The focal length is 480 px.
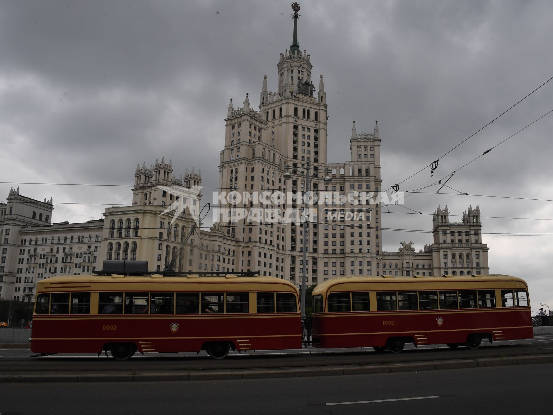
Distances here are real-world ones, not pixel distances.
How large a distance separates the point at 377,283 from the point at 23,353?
17.3m

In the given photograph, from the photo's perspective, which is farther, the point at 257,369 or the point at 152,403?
the point at 257,369

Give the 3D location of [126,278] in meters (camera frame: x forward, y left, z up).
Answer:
(19.38, 6.06, -2.88)

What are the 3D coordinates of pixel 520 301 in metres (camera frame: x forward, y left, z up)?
(22.47, -11.46, -4.42)

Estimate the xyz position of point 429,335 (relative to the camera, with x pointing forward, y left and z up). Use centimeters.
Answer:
(2113, -676, -564)

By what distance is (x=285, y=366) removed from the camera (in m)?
15.8

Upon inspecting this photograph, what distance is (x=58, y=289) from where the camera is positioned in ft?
63.3

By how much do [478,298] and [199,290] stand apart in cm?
1270

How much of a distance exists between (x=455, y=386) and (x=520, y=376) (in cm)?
255

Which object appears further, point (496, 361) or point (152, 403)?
point (496, 361)

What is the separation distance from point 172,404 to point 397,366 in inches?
292

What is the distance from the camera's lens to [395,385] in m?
12.3

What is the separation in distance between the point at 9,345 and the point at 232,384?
2185 cm

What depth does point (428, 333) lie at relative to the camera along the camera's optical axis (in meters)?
21.1

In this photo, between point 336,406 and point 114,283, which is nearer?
point 336,406

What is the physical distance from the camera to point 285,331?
19980 mm

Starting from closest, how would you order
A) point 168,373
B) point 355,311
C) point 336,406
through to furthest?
point 336,406, point 168,373, point 355,311

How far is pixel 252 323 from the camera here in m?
19.6

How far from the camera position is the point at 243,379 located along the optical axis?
13348 millimetres

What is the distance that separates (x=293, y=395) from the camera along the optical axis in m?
11.1

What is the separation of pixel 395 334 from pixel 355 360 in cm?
404

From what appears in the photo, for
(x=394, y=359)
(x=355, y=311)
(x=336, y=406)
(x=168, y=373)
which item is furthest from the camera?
(x=355, y=311)

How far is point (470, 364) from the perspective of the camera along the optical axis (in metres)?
15.5
